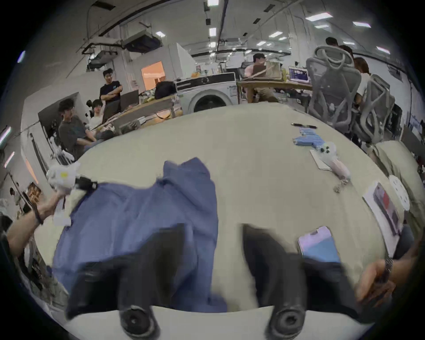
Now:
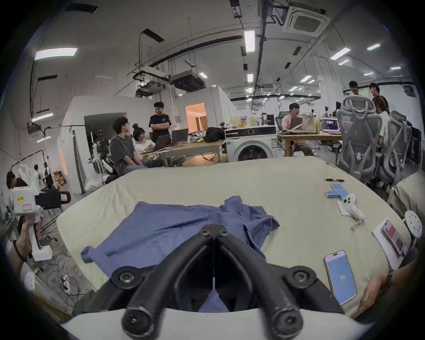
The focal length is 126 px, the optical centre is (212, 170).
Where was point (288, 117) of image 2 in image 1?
[251, 66]
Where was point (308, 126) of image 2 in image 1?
[272, 73]
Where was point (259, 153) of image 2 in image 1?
[219, 104]
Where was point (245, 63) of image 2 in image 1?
[208, 18]
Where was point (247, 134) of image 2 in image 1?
[201, 83]
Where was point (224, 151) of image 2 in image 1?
[180, 107]
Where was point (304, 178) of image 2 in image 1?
[266, 123]
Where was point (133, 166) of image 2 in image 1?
[88, 145]
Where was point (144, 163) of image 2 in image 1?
[98, 137]
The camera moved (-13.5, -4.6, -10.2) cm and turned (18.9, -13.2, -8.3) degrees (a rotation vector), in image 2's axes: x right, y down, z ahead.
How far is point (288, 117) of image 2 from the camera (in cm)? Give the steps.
Match in image 1: (251, 66)
Lens distortion: too large to triangulate
Depth by eye ~ 198.2 cm
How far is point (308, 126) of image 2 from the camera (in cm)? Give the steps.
Match in image 1: (272, 73)
Lens distortion: too large to triangulate
Depth by eye ~ 109.8 cm
